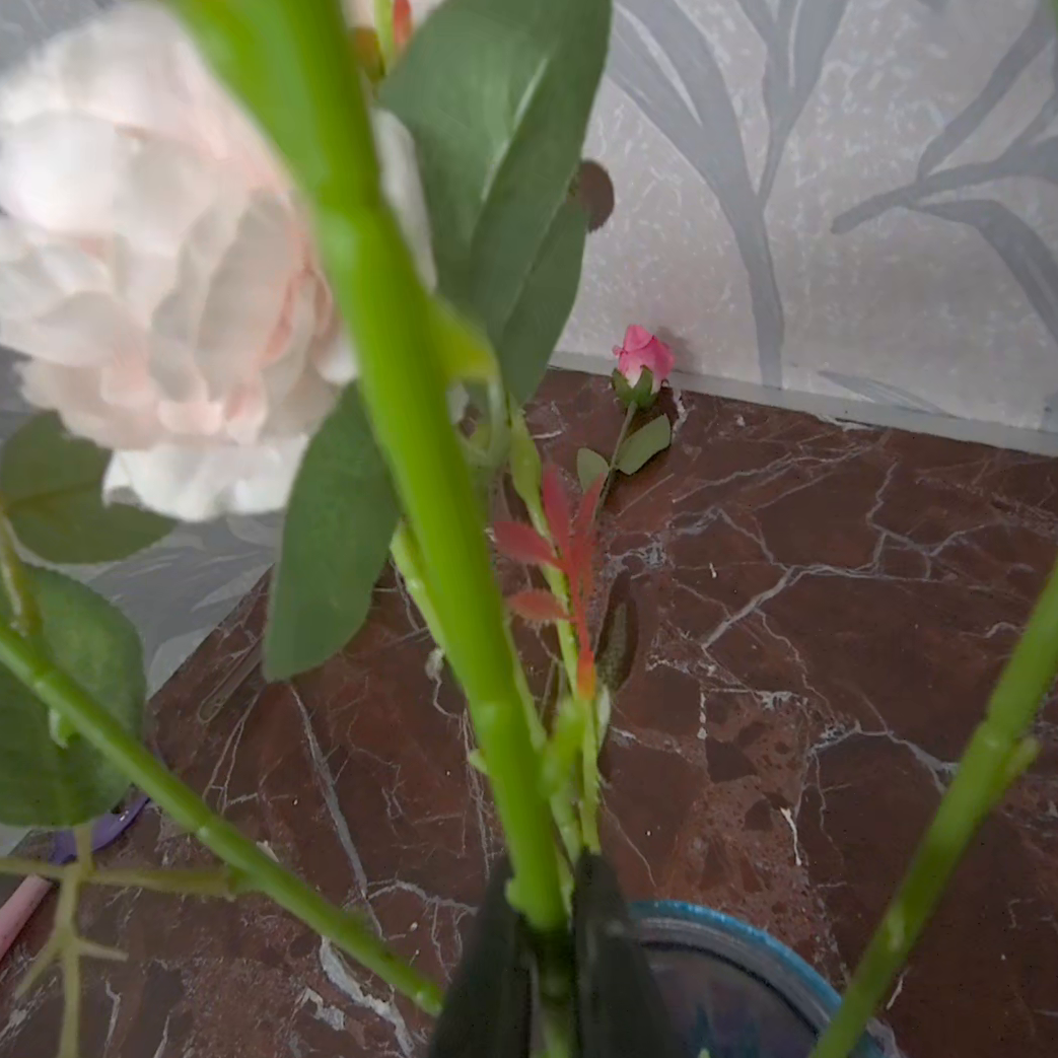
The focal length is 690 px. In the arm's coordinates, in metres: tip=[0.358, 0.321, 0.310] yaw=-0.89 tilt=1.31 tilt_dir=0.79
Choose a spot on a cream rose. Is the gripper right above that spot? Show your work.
Cream rose: at (151, 283)
Spot straight below the gripper: below the image
Gap right in the image ≈ -0.018 m
Gap up in the image ≈ 0.039 m
Image right, in the arm's axes = (cos(yaw), sin(yaw)) = (cos(-0.89), sin(-0.89)) = (0.629, -0.777)
Image up, in the arm's axes = (-sin(yaw), cos(yaw)) = (0.777, 0.629)
Move = gap right × image right + gap up × image up = -0.018 × (0.629, -0.777) + 0.039 × (0.777, 0.629) = (0.019, 0.039) m
Goal = tip + move = (0.358, 0.321) + (0.019, 0.039) = (0.377, 0.360) m
Distance to move = √(0.019² + 0.039²) = 0.043 m
Lined up (within 0.02 m)? 0.043 ≥ 0.02, so no
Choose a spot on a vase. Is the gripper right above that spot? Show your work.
Vase: at (753, 1006)
Spot straight below the gripper: below the image
Gap right in the image ≈ 0.017 m
Gap up in the image ≈ 0.003 m
Image right, in the arm's axes = (cos(yaw), sin(yaw)) = (cos(-0.89), sin(-0.89)) = (0.629, -0.777)
Image up, in the arm's axes = (-sin(yaw), cos(yaw)) = (0.777, 0.629)
Move = gap right × image right + gap up × image up = 0.017 × (0.629, -0.777) + 0.003 × (0.777, 0.629) = (0.013, -0.011) m
Goal = tip + move = (0.358, 0.321) + (0.013, -0.011) = (0.371, 0.310) m
Distance to move = √(0.013² + (-0.011)²) = 0.017 m
Lined up (within 0.02 m)? 0.017 < 0.02, so yes
